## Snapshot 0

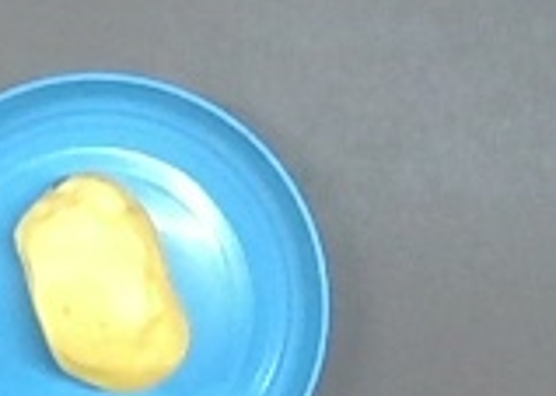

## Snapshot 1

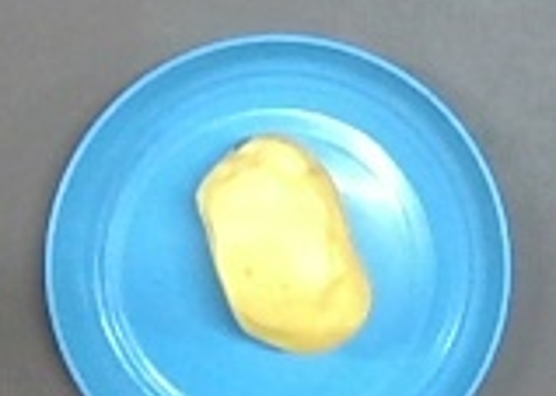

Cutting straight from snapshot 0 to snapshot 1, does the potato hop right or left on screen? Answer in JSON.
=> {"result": "right"}
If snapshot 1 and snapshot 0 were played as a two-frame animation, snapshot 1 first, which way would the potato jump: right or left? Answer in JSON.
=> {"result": "left"}
